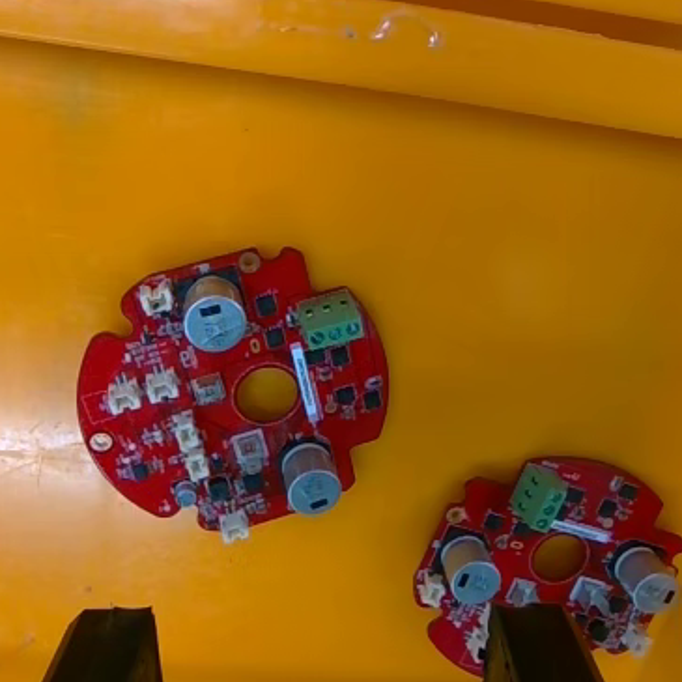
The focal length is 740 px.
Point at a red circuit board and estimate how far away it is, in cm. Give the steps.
Position in the image: (350, 398)
Edge pixels: (82, 433), (381, 350)
Size in the image = √((381 − 82)² + (433 − 350)²) = 310 px
True size ≈ 9.1 cm
Distance from the camera = focal length × true size ÷ size in the image = 740 × 9.1 ÷ 310 = 21.7 cm
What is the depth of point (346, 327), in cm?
21.0
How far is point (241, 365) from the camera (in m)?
0.21
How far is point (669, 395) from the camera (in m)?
0.23
